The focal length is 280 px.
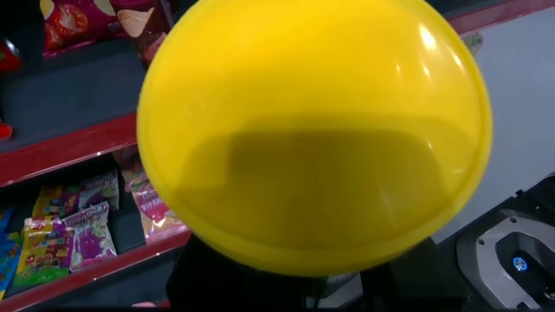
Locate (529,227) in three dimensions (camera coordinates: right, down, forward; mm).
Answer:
(331, 91, 369)

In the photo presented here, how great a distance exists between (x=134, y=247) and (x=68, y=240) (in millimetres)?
155

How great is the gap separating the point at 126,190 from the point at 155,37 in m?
0.515

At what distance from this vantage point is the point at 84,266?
25.78 inches

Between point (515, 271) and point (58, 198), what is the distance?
95.6 centimetres

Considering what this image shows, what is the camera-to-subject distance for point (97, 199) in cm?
73.7

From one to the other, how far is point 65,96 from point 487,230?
0.603 metres

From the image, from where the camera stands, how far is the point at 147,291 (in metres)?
0.963

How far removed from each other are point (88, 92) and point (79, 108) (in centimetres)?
3.2

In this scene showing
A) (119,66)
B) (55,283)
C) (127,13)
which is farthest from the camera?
(55,283)

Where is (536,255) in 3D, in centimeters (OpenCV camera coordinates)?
(32.1, 12.0, 34.8)

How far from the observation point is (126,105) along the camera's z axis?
0.382 m

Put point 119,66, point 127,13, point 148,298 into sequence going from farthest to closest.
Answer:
point 148,298 → point 119,66 → point 127,13

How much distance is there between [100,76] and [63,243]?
48.0 centimetres

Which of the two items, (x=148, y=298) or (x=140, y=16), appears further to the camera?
(x=148, y=298)

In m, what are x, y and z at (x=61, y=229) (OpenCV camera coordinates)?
(-0.527, 0.174, 0.689)

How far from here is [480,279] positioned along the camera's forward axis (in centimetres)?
32.8

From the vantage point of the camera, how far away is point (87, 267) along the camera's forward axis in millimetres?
655

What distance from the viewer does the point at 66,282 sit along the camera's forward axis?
2.151 ft

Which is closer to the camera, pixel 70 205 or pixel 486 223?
pixel 486 223

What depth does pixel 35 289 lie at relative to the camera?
2.106 feet

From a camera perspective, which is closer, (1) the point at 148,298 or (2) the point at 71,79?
(2) the point at 71,79

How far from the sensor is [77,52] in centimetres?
45.8
